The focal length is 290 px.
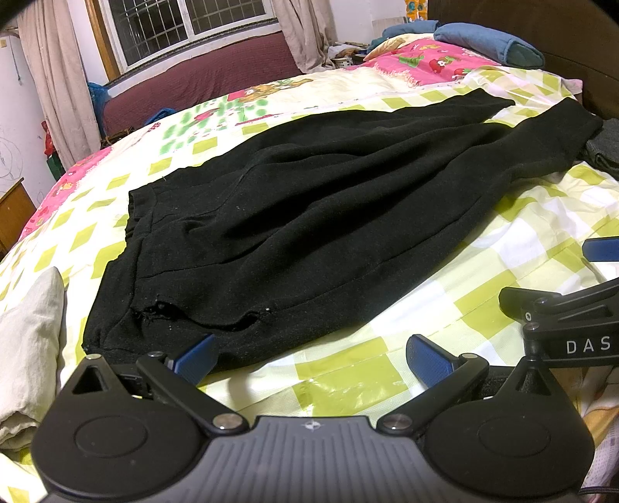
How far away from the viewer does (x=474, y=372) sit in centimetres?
8.0

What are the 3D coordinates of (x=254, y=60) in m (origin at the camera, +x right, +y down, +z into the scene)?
(-0.417, -1.501, 1.655)

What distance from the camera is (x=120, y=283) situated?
0.221 m

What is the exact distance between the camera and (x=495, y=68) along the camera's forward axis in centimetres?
51.7

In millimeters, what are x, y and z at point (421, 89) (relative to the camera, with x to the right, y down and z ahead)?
(287, -465, 608)

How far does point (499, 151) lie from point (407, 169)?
146mm

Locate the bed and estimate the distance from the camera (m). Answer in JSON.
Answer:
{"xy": [484, 294], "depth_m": 0.176}

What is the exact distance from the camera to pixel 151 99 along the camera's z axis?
1630 millimetres

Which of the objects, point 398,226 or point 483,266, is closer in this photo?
point 483,266

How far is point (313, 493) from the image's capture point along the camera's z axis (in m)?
0.039

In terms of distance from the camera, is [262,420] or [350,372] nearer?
[262,420]

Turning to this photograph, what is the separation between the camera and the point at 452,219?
0.232 m

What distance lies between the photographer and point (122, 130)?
167.0 cm

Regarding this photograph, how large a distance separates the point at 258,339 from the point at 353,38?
2.469 meters

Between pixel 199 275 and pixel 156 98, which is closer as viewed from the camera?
pixel 199 275

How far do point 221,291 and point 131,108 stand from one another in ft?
7.453

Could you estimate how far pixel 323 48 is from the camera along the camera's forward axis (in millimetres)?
1733

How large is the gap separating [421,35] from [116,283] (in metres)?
1.287
